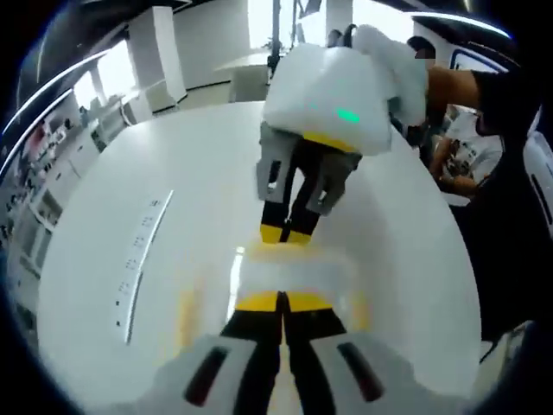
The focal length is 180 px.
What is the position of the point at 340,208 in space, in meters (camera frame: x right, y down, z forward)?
(0.093, 0.003, 0.271)

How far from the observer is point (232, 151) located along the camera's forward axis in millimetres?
375

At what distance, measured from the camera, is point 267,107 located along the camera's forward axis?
3.40 inches

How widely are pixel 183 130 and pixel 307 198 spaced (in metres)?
0.51

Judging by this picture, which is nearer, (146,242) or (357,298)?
(357,298)

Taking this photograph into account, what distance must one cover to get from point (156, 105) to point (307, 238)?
445.6cm

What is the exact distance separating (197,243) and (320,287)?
179 millimetres

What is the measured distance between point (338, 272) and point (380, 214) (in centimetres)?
12.4

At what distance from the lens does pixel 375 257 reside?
217mm

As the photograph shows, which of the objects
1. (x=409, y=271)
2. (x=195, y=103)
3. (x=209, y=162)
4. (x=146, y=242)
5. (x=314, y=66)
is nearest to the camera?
(x=314, y=66)

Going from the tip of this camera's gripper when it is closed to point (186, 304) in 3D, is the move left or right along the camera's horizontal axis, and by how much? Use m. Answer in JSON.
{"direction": "left", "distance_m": 0.116}

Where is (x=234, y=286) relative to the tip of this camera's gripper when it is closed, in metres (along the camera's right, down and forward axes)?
(-0.052, 0.047, 0.078)

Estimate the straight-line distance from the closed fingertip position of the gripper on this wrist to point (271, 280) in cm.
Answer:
9.2

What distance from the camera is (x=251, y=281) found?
0.678 ft

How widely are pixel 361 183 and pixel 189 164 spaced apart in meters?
0.35

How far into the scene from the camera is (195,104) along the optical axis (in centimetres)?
292.3

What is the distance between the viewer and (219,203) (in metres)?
0.28

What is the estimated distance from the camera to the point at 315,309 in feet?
0.27

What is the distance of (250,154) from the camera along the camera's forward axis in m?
0.36

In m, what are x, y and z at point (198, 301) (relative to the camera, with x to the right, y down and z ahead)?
(-0.101, 0.118, 0.188)

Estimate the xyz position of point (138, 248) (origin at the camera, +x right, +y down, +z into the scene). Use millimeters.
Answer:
(-235, 70, 231)

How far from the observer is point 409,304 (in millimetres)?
167

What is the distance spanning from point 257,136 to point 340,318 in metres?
0.40

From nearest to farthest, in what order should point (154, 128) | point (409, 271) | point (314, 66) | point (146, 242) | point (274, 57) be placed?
point (314, 66) → point (409, 271) → point (146, 242) → point (154, 128) → point (274, 57)

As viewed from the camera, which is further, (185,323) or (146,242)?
(146,242)

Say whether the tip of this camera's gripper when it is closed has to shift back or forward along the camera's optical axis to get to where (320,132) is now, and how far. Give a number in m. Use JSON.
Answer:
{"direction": "back", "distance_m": 0.051}

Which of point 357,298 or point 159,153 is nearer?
point 357,298
